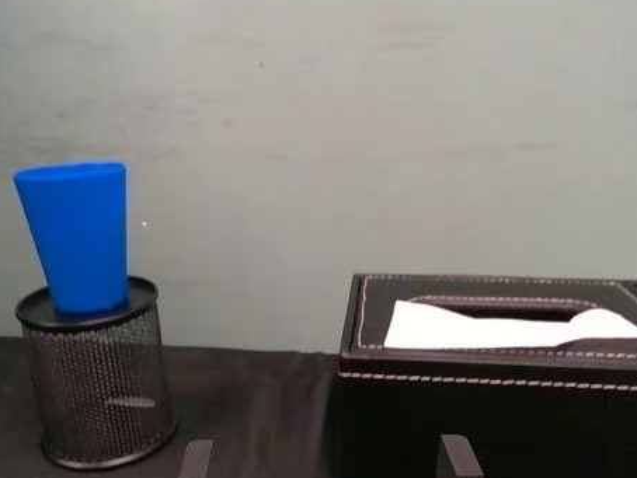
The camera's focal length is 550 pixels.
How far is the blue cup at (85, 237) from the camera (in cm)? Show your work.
Actual size ≈ 4.9 cm
Edge pixels: (32, 239), (125, 237)
Size in pixels = sqrt((125 - 32)^2 + (239 - 237)^2) = 93 px
Distance from the camera = focal length * actual size / size in pixels = 550 * 4.9 / 93 = 29.0 cm
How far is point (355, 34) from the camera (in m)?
0.667
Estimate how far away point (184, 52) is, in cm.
70.3
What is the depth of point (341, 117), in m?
0.701
